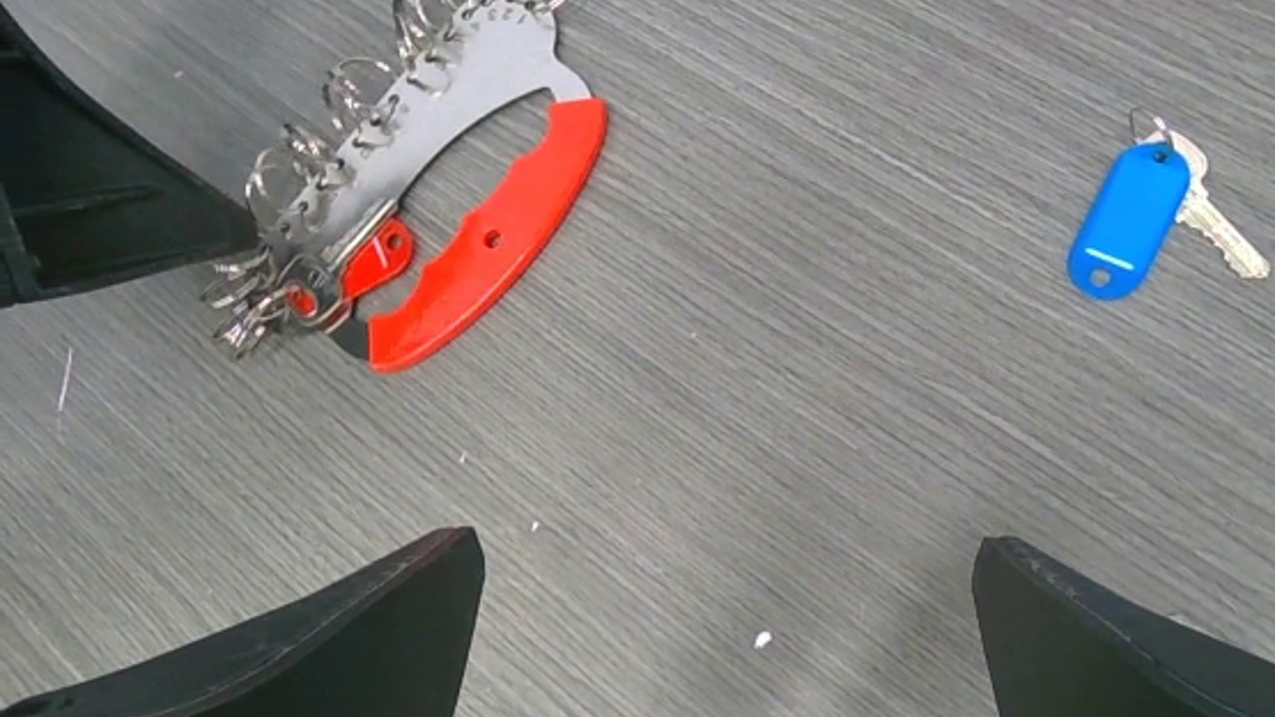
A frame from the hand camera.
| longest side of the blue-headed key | 0.049 meters. |
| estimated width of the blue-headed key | 0.023 meters. |
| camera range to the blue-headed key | 0.258 meters. |
